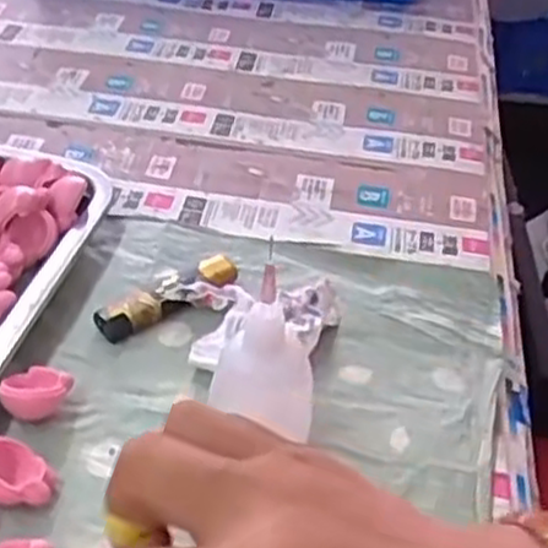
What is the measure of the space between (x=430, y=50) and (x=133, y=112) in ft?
0.810

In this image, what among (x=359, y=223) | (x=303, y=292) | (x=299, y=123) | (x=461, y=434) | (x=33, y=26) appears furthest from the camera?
(x=33, y=26)

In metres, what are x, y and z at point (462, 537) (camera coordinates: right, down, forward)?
(0.063, 0.088, 0.301)

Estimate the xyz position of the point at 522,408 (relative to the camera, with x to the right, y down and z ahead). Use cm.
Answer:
(12.1, 6.6, 43.6)

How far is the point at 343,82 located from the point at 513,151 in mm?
438

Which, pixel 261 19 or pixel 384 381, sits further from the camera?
pixel 261 19

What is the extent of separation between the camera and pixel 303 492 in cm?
28.1

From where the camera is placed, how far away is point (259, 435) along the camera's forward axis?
0.301 metres

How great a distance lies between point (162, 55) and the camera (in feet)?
2.157

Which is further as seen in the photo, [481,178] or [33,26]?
[33,26]

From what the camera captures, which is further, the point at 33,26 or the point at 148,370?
the point at 33,26

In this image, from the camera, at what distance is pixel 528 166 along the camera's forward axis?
1031 mm

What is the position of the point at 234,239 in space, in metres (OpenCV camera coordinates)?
(-0.023, -0.020, 0.502)

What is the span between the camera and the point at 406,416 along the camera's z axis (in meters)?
0.412

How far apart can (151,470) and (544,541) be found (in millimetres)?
132

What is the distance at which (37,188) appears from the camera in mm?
469

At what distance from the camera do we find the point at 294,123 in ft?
1.966

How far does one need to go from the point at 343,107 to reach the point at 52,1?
0.280 metres

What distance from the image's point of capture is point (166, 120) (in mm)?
587

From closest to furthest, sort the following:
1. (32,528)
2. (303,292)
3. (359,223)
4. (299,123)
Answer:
1. (32,528)
2. (303,292)
3. (359,223)
4. (299,123)

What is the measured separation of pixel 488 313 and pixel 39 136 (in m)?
0.301

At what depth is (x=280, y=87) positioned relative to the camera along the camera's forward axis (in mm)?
634

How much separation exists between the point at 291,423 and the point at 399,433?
6.1 cm
